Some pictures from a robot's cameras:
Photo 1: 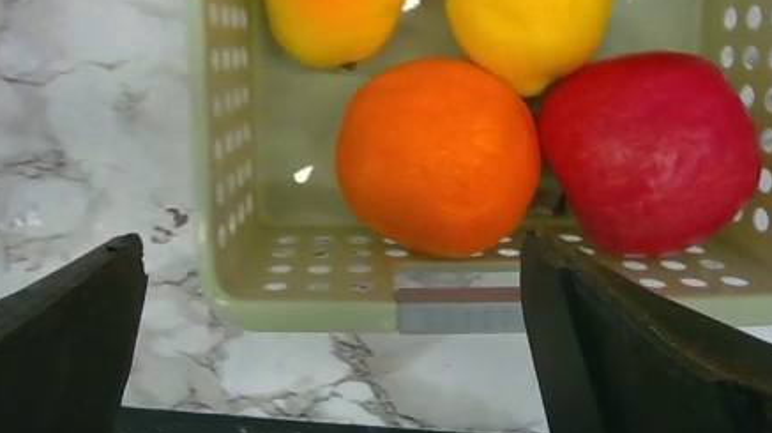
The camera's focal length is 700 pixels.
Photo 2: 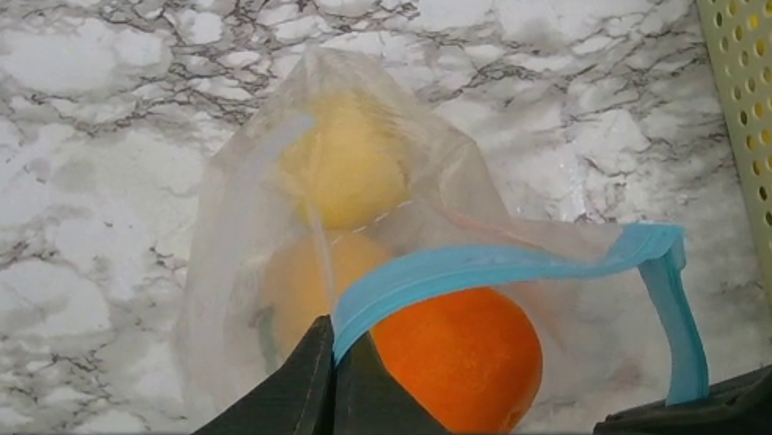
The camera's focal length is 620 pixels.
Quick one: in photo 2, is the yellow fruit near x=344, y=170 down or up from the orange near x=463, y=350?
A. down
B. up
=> B.
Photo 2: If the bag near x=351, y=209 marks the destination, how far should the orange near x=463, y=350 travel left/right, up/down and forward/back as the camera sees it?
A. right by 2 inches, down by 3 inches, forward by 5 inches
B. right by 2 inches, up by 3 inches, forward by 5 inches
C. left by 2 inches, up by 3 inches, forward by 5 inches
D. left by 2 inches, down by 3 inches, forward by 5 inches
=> C.
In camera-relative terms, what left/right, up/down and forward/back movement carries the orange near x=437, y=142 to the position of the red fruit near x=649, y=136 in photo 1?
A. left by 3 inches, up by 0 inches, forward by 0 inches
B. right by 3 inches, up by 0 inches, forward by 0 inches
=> B.
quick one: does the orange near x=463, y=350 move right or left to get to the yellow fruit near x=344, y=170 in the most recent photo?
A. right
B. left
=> B.
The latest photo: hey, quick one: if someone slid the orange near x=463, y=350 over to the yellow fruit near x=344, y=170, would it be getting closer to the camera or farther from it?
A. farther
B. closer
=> A.
